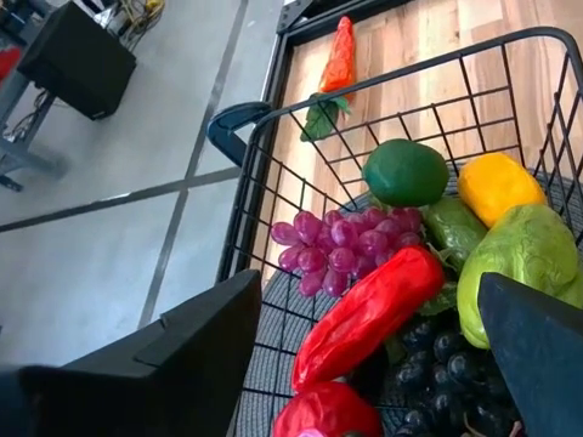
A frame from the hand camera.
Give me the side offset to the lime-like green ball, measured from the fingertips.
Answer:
3.2 cm to the right
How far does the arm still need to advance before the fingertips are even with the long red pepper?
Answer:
About 11.4 cm
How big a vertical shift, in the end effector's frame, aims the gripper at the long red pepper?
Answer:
8.1 cm down
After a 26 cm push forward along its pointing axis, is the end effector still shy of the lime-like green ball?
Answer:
No
